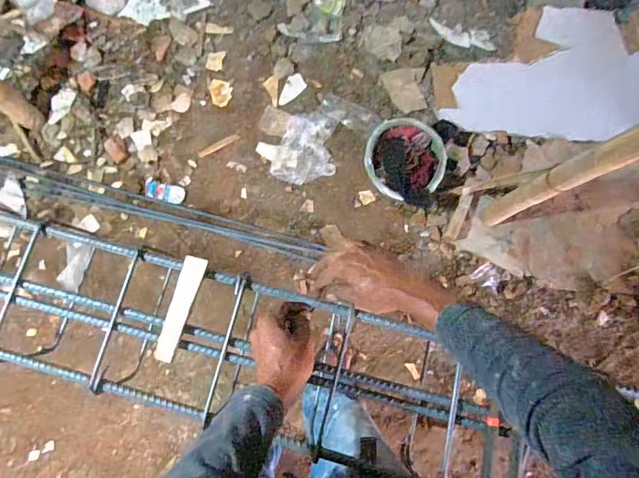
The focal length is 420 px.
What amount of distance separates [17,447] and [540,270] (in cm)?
168.1

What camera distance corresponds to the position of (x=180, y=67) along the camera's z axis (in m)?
1.524

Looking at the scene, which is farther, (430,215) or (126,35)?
(126,35)

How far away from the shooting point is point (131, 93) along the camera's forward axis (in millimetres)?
1490

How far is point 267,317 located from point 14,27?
1650 millimetres

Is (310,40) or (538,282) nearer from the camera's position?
(538,282)

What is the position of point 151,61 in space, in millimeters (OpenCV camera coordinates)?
(-607, -641, 1531)

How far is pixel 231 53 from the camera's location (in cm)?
153.6

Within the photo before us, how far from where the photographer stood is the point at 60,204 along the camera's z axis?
1390mm

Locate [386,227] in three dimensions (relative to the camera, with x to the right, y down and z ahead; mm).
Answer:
(224, -38, 1427)

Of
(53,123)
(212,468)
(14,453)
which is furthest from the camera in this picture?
(53,123)

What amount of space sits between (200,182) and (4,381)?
33.35 inches

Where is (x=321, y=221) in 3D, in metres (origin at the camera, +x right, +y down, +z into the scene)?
(0.005, -0.059, 1.436)

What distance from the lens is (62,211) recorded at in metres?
1.386

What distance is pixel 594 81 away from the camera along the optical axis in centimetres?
157.2

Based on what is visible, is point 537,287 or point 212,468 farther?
point 537,287

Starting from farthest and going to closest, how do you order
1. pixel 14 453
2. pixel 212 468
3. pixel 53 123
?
1. pixel 53 123
2. pixel 14 453
3. pixel 212 468

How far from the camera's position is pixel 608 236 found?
4.618ft

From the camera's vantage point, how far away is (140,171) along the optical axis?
1.417m

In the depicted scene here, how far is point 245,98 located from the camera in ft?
4.957

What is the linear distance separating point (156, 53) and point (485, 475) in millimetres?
1610

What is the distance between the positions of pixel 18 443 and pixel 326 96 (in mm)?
1465

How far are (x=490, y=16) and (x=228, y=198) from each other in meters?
1.188
